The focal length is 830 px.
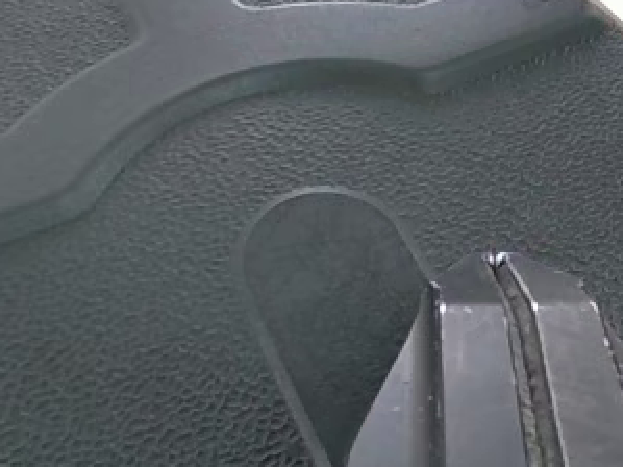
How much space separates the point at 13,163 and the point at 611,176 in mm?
86

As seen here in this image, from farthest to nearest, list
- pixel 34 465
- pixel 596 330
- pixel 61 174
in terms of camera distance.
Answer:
pixel 61 174
pixel 34 465
pixel 596 330

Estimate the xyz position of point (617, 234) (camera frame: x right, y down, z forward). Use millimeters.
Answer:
(43, 0, 111)

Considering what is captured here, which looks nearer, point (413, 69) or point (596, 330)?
point (596, 330)

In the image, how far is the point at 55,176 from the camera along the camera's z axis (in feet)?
0.397

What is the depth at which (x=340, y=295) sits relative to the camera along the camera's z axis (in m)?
0.107

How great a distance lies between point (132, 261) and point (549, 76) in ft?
0.229

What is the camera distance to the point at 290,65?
0.431 ft

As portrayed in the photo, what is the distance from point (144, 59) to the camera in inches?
5.33

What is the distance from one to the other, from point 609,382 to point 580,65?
0.252ft

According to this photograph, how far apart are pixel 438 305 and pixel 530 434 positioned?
0.066 ft

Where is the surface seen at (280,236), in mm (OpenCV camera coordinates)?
(-4, 0, 113)

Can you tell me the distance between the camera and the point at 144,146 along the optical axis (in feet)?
0.416

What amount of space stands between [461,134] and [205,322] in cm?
4.7

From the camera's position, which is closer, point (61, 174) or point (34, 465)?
point (34, 465)

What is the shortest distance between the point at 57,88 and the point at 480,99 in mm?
66

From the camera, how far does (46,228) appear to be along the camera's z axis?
12.0 cm

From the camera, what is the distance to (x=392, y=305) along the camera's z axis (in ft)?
0.347

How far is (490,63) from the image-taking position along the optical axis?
130 millimetres

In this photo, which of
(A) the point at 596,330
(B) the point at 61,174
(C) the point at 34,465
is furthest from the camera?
(B) the point at 61,174

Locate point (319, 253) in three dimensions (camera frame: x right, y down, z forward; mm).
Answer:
(1, 3, 112)

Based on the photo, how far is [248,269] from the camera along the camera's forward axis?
0.111 metres
